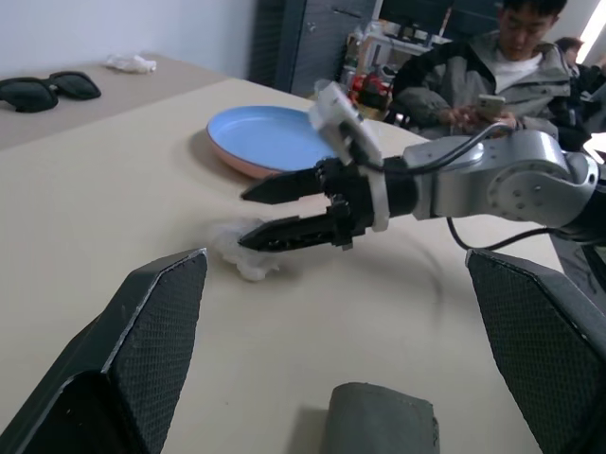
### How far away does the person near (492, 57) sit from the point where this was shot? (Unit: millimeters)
Roughly 1260 mm from the viewpoint.

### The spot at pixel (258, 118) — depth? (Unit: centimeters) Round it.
I'd estimate 55 cm.

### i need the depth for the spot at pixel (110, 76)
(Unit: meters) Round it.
Around 0.63 m.

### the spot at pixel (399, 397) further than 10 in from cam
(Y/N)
N

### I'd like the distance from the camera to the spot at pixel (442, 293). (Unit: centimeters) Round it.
Approximately 33 cm.

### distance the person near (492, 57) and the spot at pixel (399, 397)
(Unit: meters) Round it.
Best guess: 1.39 m.

